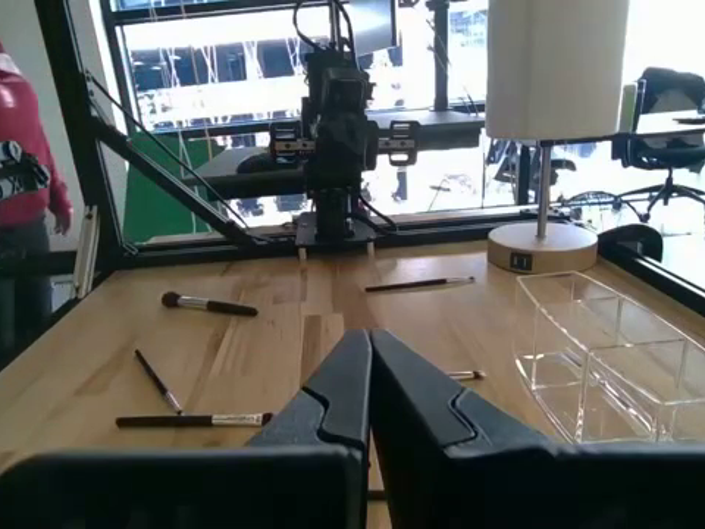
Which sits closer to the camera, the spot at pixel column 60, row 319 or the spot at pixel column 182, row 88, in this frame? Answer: spot at pixel column 60, row 319
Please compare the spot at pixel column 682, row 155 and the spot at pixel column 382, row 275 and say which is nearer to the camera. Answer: spot at pixel column 382, row 275
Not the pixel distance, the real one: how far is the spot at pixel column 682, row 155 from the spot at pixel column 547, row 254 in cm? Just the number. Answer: 350.2
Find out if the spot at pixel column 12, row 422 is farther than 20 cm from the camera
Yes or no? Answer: Yes.
